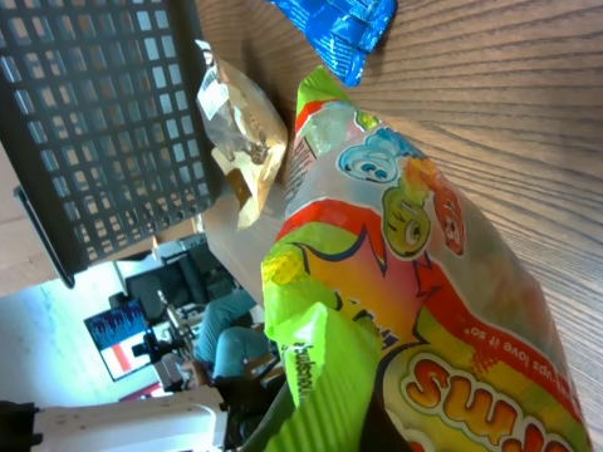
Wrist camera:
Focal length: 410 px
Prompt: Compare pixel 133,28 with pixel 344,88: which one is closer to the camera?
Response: Pixel 344,88

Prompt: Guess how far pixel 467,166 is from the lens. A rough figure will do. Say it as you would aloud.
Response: Twenty-five centimetres

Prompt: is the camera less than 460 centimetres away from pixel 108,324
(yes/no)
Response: Yes

